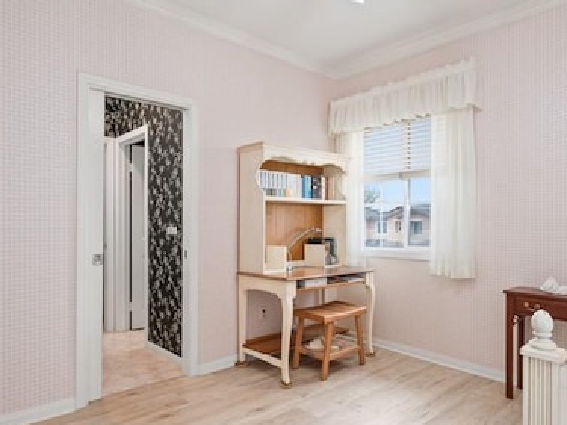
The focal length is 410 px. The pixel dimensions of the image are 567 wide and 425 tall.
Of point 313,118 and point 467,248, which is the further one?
point 313,118

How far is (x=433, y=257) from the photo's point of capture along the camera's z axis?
3.34m

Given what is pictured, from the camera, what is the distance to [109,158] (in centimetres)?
455

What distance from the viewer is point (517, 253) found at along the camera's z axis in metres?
2.95

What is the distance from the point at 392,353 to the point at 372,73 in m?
2.61

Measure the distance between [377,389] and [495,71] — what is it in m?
2.48

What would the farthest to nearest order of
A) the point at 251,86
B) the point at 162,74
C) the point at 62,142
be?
the point at 251,86 → the point at 162,74 → the point at 62,142

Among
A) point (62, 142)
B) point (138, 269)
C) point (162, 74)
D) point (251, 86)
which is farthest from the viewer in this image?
point (138, 269)

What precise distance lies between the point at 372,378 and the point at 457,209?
145 cm

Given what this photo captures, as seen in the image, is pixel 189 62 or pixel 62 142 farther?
pixel 189 62

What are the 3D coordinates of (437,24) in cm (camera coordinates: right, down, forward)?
(122, -147, 327)

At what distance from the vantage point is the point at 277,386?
2892mm

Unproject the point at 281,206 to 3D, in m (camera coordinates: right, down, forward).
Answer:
(-0.01, -0.05, 3.81)

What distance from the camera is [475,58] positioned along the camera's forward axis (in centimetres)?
319

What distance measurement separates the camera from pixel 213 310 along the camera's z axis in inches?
127

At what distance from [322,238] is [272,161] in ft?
2.99

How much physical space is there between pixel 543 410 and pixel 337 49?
10.9ft

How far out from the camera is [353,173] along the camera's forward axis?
13.0ft

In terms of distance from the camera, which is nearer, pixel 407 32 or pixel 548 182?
pixel 548 182

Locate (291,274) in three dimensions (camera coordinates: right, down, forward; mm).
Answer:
(61, 484, 3177)

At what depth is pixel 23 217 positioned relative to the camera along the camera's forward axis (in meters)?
2.39

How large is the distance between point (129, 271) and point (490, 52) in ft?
13.1

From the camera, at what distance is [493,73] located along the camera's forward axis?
3104 mm
